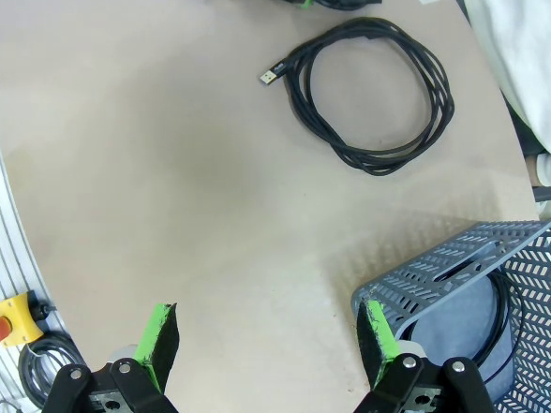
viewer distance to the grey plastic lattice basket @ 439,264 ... 28.7 centimeters
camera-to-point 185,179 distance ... 32.1 centimeters
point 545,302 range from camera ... 28.5 centimeters
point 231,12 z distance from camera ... 32.2 centimeters
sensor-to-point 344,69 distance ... 33.6 centimeters
